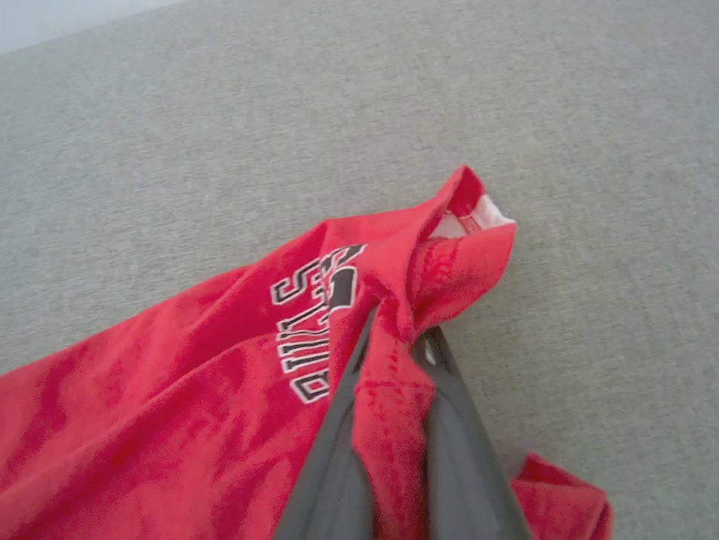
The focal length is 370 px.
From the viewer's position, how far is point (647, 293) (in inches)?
5.53

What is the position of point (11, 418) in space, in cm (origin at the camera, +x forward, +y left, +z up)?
(14.7, 13.0, -5.6)

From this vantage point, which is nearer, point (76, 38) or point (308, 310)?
point (308, 310)

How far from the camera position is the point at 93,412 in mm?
147

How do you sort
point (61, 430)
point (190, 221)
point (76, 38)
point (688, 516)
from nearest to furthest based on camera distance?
point (688, 516) → point (61, 430) → point (190, 221) → point (76, 38)

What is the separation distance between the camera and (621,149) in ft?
0.545

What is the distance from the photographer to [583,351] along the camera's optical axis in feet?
0.457

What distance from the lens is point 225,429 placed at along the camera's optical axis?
0.434 ft

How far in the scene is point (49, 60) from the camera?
27.2cm

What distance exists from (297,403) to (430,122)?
0.481ft

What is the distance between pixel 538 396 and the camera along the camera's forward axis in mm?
138

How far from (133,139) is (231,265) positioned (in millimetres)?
106

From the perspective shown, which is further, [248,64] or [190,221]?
[248,64]

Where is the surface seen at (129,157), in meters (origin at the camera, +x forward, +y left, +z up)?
(0.211, 0.123, 0.060)

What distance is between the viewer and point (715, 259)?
0.139 meters

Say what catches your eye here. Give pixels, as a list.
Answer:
- leg fabric (390,405)

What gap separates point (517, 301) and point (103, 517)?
16.9 centimetres

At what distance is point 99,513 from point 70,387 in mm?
49
